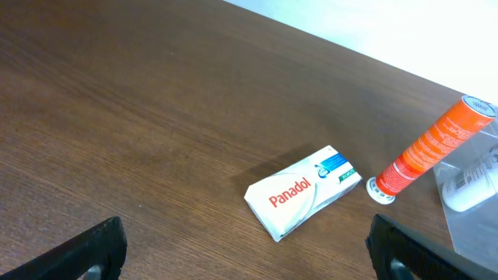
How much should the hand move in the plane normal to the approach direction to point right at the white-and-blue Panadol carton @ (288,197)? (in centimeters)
Right by 3.6 cm, down by 7.6 cm.
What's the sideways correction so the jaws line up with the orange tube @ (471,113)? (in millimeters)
Right by 175 mm.
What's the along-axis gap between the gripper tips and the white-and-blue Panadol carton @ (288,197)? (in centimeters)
11.4 cm.
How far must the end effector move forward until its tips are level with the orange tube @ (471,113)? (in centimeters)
11.6 cm.
